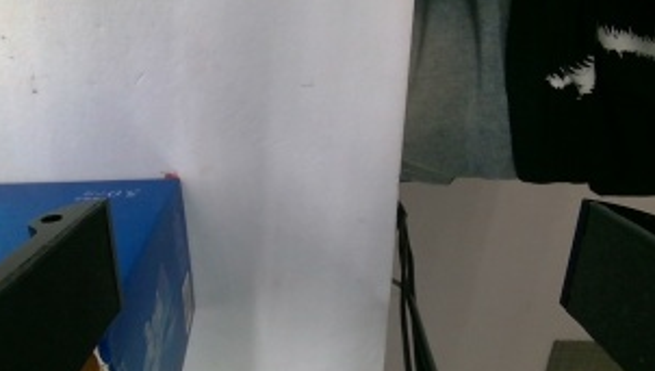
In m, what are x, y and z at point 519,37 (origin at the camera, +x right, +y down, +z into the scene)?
(0.153, -0.118, 0.392)

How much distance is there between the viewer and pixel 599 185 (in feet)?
1.514

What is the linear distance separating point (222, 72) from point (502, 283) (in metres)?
1.039

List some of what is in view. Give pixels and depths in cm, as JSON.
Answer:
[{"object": "box", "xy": [3, 220], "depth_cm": 22.2}]

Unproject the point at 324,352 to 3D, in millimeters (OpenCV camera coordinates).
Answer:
(-3, 127, 353)

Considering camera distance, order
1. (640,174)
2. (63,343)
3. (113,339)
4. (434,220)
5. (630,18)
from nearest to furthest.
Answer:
(63,343) → (113,339) → (630,18) → (640,174) → (434,220)

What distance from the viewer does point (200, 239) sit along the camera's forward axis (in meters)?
0.311

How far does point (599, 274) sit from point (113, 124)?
268 millimetres

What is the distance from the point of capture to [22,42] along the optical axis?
0.260 meters

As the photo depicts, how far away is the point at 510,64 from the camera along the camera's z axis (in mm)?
399

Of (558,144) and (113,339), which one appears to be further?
(558,144)

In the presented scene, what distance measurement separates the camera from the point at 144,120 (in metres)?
0.282

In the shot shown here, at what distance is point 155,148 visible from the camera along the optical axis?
0.289 m

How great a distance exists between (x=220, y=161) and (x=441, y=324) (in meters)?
0.999

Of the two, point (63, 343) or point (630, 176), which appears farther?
point (630, 176)

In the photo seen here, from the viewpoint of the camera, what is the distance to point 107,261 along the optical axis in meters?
0.099

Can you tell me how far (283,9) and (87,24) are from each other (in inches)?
4.38

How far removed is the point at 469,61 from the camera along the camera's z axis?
0.405 meters
